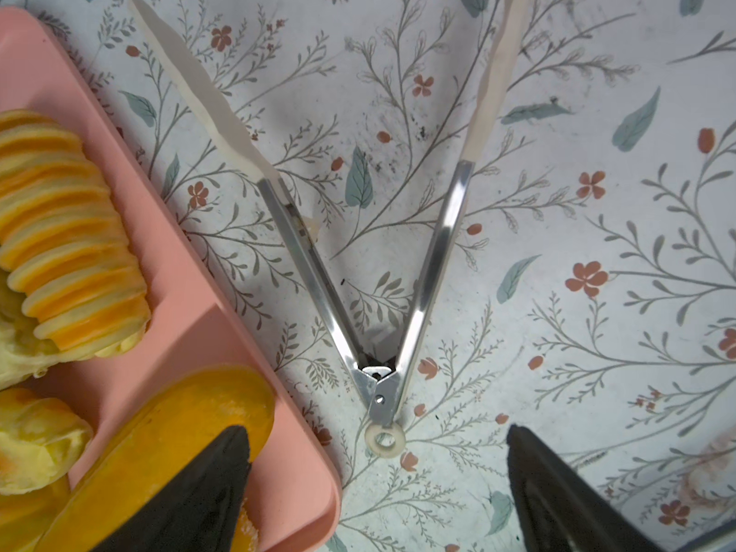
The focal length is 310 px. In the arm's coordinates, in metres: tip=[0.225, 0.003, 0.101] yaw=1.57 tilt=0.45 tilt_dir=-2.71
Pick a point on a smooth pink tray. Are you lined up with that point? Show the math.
Smooth pink tray: at (11, 67)
Where the gripper would land: (402, 360)
Gap right in the image ≈ -0.269 m
Gap up in the image ≈ 0.171 m
Image right, in the arm's axes = (cos(yaw), sin(yaw)) = (cos(1.57), sin(1.57)) = (0.001, 1.000)
Image up, in the arm's axes = (-sin(yaw), cos(yaw)) = (-1.000, 0.001)
Move = gap right × image right + gap up × image up = -0.269 × (0.001, 1.000) + 0.171 × (-1.000, 0.001) = (-0.171, -0.269) m
Goal = tip + move = (0.225, 0.003) + (-0.171, -0.269) = (0.054, -0.266) m
Distance to move = √((-0.171)² + (-0.269)²) = 0.319 m
Lined up (within 0.02 m)? 0.319 ≥ 0.02, so no
